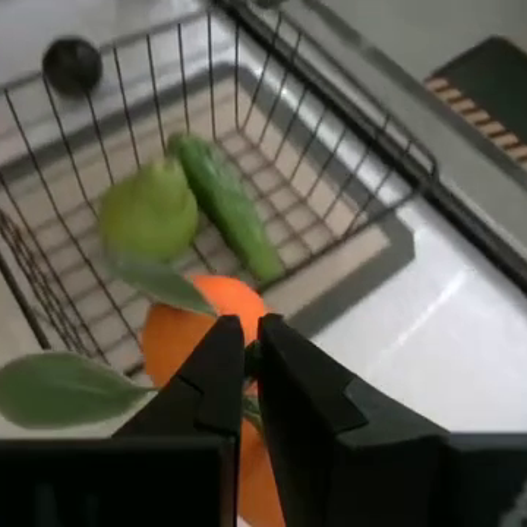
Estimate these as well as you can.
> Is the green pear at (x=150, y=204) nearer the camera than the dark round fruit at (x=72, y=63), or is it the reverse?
green pear
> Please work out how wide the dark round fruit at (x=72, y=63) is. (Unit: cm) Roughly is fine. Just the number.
5
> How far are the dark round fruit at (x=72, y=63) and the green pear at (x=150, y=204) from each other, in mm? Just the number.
193
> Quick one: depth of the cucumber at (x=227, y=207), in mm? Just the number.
400
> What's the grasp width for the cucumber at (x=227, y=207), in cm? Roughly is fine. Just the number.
4
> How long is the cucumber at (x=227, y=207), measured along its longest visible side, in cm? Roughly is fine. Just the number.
15
